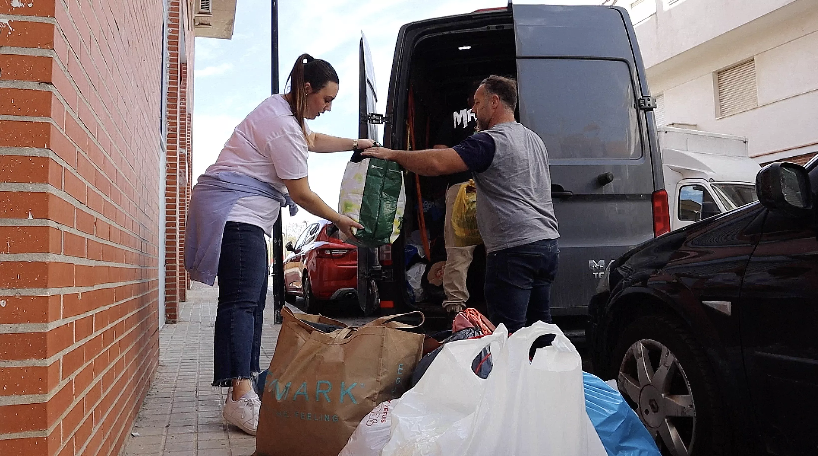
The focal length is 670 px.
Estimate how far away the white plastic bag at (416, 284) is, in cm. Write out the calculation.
Endpoints: (417, 262), (413, 302)
Physical size ≈ 32.6 cm
Size in pixels = √((417 − 413)² + (302 − 262)²) = 40 px
Distance from the camera = focal length × physical size ÷ size in pixels = 670 × 32.6 ÷ 40 = 546.0 cm
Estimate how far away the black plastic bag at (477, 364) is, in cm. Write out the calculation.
Endpoints: (412, 374), (492, 365)
Physical size ≈ 32.1 cm
Size in pixels = √((492 − 412)² + (374 − 365)²) = 81 px
Distance from the camera = focal length × physical size ÷ size in pixels = 670 × 32.1 ÷ 81 = 265.5 cm
